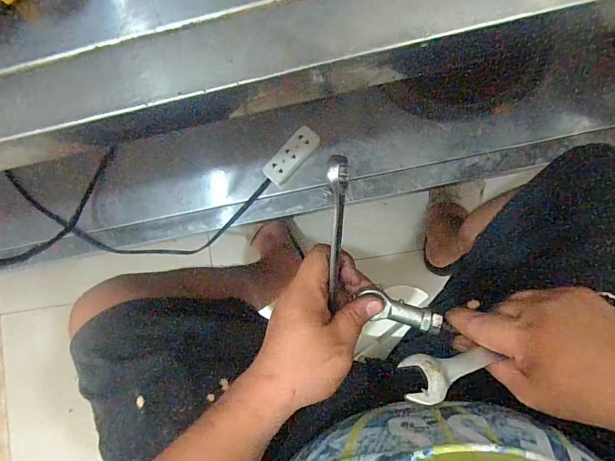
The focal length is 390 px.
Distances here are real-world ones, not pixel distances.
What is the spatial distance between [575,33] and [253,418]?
2.340 ft

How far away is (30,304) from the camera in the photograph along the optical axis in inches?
41.51

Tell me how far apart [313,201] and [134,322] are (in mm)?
365

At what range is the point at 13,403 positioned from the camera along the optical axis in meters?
1.049

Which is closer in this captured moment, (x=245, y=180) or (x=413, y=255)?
(x=245, y=180)

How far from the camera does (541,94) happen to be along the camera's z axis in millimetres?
658

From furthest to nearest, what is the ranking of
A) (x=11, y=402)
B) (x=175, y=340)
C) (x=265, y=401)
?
1. (x=11, y=402)
2. (x=175, y=340)
3. (x=265, y=401)

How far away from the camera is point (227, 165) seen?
70.3cm

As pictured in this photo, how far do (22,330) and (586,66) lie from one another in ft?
4.533

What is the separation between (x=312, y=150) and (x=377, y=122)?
0.121 m

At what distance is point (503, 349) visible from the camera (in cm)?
29.3

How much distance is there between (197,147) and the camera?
706 millimetres

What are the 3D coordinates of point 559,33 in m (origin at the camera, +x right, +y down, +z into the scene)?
(0.395, -0.308, 0.618)

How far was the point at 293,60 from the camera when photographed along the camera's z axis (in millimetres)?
651

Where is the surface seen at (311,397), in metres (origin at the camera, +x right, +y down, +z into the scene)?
(0.003, 0.128, 0.302)

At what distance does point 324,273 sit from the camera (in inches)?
12.59

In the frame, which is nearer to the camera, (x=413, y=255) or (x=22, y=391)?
(x=413, y=255)

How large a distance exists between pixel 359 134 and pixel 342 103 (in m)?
0.059

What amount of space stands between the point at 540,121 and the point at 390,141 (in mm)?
256

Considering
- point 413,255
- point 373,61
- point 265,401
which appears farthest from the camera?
point 413,255

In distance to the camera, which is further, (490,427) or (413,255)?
(413,255)

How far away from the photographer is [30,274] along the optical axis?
1039 mm

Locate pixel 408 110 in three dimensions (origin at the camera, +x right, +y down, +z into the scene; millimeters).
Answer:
(172, -204, 670)
